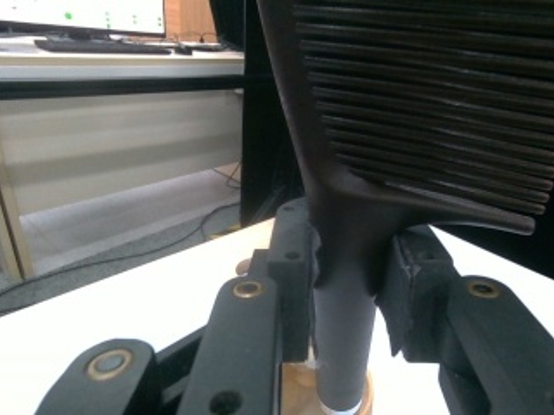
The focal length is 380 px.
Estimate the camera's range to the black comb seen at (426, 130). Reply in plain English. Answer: The black comb seen at (426, 130) appears at a camera distance of 7.2 centimeters.
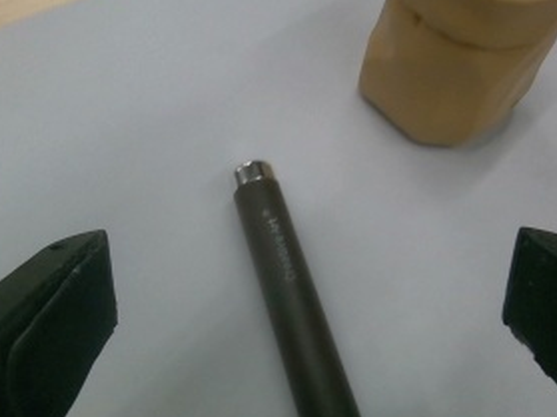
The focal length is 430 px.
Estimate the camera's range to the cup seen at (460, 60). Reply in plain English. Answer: The cup seen at (460, 60) appears at a camera distance of 16.8 centimeters.
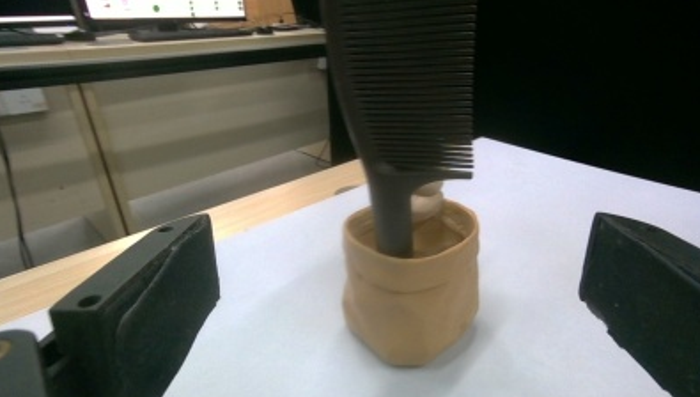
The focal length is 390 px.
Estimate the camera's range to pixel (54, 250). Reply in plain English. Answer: Pixel (54, 250) appears at a camera distance of 138.0 centimeters.
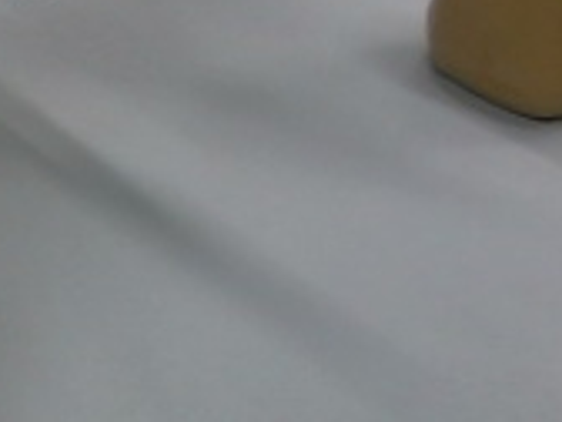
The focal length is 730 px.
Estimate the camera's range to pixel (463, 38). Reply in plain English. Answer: Pixel (463, 38) appears at a camera distance of 29.1 centimeters.
